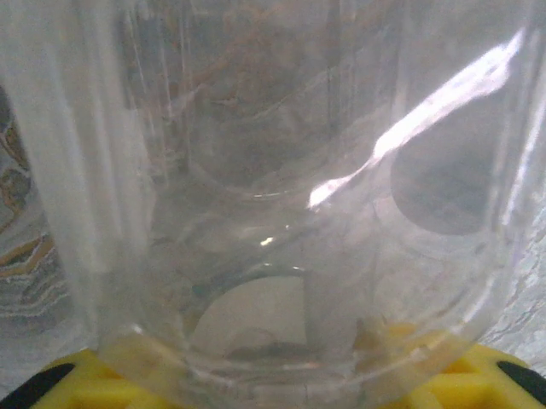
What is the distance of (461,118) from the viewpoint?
0.097 meters

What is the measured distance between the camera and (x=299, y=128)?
0.293 feet

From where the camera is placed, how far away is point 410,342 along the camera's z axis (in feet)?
0.230

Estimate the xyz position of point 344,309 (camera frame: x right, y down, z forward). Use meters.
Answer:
(0.021, 0.033, 0.105)

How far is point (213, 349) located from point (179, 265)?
26 millimetres

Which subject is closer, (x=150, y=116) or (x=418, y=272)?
(x=150, y=116)

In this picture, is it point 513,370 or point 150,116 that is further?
point 150,116

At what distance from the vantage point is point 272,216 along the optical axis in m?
0.094

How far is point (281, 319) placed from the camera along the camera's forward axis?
0.102 m

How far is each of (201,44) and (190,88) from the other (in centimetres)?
1.1

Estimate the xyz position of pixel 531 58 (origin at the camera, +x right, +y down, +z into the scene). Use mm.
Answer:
(74, -43, 96)

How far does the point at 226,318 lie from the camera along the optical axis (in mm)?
98

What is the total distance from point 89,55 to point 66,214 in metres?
0.039

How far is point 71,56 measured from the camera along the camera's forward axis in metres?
0.076

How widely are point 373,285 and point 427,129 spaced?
0.050 m

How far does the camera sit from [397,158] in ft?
0.315

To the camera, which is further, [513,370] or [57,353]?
[57,353]

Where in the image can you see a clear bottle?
(281, 169)
